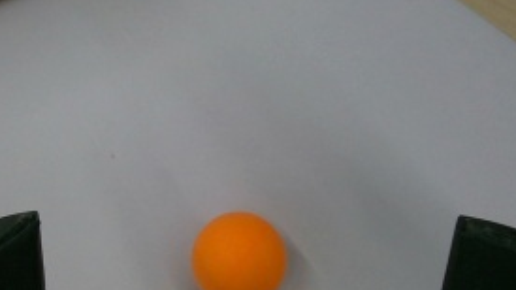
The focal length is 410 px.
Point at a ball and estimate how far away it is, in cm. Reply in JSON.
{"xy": [240, 258], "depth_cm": 15.7}
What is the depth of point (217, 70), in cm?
24.6
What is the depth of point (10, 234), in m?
0.077
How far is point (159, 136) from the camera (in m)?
0.227
